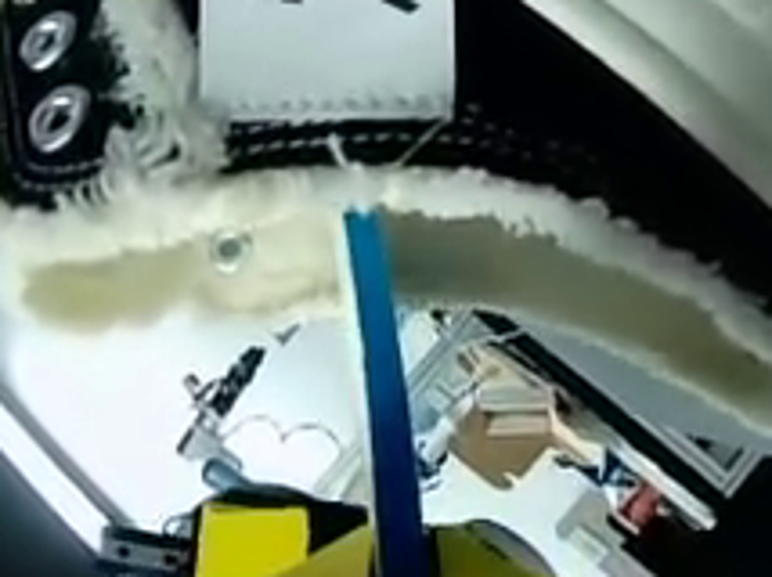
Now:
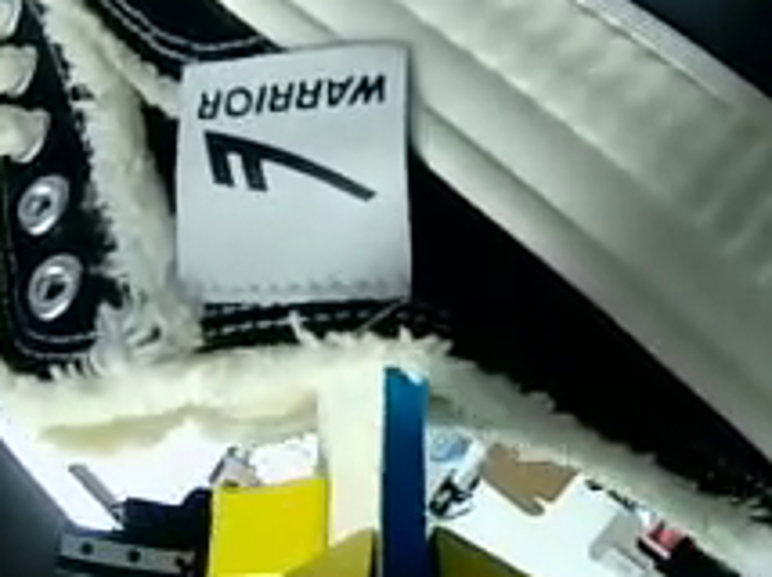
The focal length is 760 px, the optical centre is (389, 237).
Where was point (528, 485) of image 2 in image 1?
[497, 461]
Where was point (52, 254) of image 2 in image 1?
[56, 86]
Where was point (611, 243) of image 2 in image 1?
[670, 42]
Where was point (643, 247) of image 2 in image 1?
[702, 45]
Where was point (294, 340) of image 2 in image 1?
[330, 162]
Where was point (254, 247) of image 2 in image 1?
[286, 61]
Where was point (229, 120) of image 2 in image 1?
out of view
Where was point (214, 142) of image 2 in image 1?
out of view
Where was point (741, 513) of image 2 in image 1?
out of view
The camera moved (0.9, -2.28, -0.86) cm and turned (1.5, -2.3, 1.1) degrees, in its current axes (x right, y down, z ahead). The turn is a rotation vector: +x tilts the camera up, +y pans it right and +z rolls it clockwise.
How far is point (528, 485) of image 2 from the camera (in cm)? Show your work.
Same point in image 1: (497, 461)
Lens distortion: too large to triangulate
Depth ~ 183.9 cm
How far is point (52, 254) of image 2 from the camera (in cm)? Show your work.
Same point in image 1: (56, 86)
Lens distortion: too large to triangulate
Depth ~ 11.8 cm
